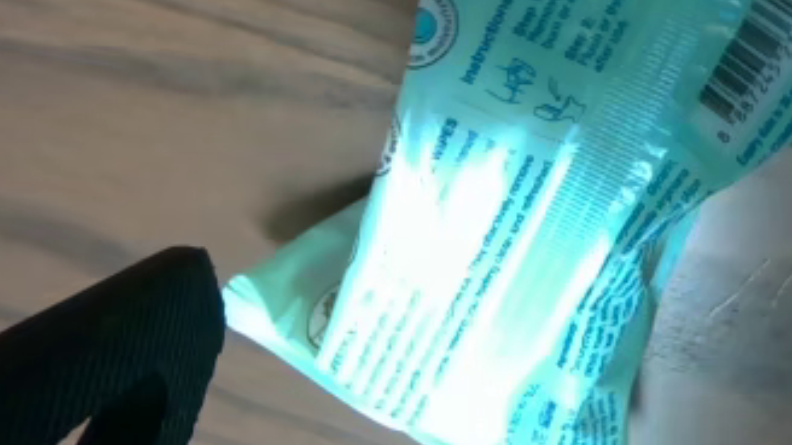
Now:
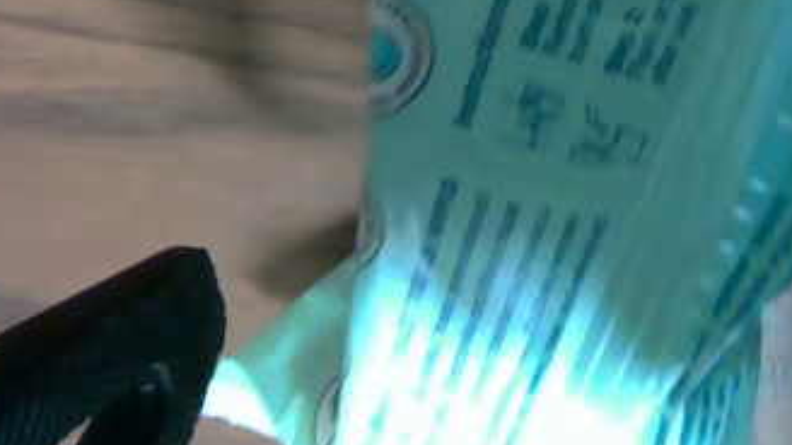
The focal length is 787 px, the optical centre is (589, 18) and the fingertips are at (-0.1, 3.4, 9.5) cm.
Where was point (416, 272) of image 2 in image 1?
[418, 183]
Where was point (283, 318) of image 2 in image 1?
[289, 245]
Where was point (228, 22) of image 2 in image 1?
[290, 13]
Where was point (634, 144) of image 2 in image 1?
[576, 110]
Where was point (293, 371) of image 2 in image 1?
[294, 283]
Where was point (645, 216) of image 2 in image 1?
[580, 161]
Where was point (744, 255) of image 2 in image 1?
[642, 200]
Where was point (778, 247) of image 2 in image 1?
[664, 195]
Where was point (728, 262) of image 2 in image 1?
[630, 202]
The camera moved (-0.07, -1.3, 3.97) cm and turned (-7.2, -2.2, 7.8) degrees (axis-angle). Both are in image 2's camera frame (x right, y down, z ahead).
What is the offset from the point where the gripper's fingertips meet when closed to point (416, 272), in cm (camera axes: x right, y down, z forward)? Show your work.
In image 1: (418, 183)
Lens distortion: small
With the camera's turn undone = (418, 183) rotated by (7.2, 2.2, -7.8) degrees = (469, 100)
Shift in y = 100 − 272 = -172 px
Pixels from centre = 100 − 18 = 82 px
Depth = (focal length × move down − pixels from centre × move ahead) / shift = (787 × (-1.3) − 82 × 3.97) / (-172) = (-1023.1 − 325.54) / (-172) = -1348.64 / (-172) = 7.8 cm
Right of the camera = (x − centre x) × depth / focal length = (416 − 589) × 7.8 / 787 = -1.7 cm
Down from the camera = (y − centre y) × depth / focal length = (272 − 18) × 7.8 / 787 = 2.5 cm
Offset = (right, down, depth) − fingertips = (-1.7, 2.5, 7.8) − (-0.1, 3.4, 9.5) = (-1.6, -0.9, -1.7) cm
If I closed now, would that point be between the fingertips? maybe
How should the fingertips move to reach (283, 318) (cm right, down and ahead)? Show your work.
In image 1: (289, 245)
Lens distortion: small
With the camera's turn undone = (289, 245) rotated by (7.2, 2.2, -7.8) degrees = (357, 174)
Shift in y = 174 − 318 = -144 px
Pixels from centre = 174 − 18 = 156 px
Depth = (focal length × move down − pixels from centre × move ahead) / shift = (787 × (-1.3) − 156 × 3.97) / (-144) = (-1023.1 − 619.32) / (-144) = -1642.42 / (-144) = 11.4 cm
Right of the camera = (x − centre x) × depth / focal length = (283 − 589) × 11.4 / 787 = -4.4 cm
Down from the camera = (y − centre y) × depth / focal length = (318 − 18) × 11.4 / 787 = 4.3 cm
Offset = (right, down, depth) − fingertips = (-4.4, 4.3, 11.4) − (-0.1, 3.4, 9.5) = (-4.3, 0.9, 1.9) cm
If I closed now, would that point be between the fingertips? maybe
